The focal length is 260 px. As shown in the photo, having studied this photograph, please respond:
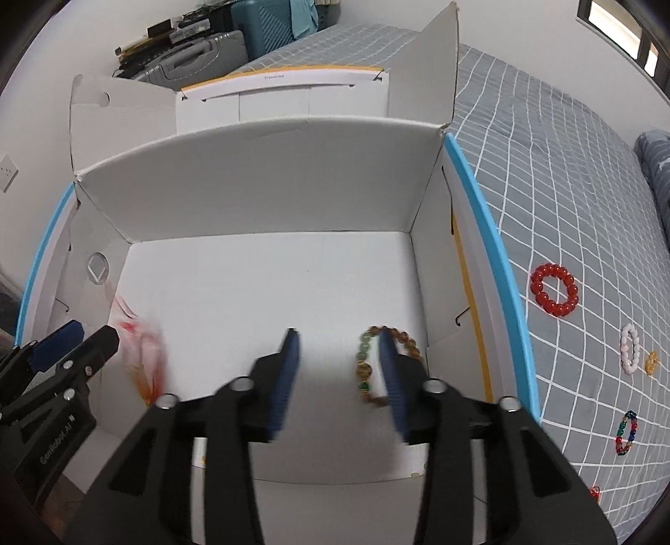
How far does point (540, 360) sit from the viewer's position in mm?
182

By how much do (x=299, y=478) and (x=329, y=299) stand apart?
149 millimetres

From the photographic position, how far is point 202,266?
225 millimetres

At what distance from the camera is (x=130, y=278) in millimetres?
216

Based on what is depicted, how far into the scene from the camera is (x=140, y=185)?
0.166m

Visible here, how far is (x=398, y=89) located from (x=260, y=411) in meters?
0.345

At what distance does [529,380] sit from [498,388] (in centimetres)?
2.0

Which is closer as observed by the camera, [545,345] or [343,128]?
[343,128]

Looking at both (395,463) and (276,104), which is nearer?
(395,463)

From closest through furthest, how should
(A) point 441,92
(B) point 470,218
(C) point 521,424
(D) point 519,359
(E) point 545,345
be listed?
1. (C) point 521,424
2. (D) point 519,359
3. (B) point 470,218
4. (A) point 441,92
5. (E) point 545,345

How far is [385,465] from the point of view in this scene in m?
0.151

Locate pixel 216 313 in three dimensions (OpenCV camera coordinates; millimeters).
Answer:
(-110, 36, 204)

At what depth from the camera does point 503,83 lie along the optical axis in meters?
0.532

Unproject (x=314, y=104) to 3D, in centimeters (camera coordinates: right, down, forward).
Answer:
(-4.1, -24.7, 31.9)

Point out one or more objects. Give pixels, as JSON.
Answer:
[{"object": "bed", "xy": [566, 176]}]

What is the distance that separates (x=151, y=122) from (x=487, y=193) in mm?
477

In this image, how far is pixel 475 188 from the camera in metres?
0.120

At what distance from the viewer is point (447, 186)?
0.151 metres
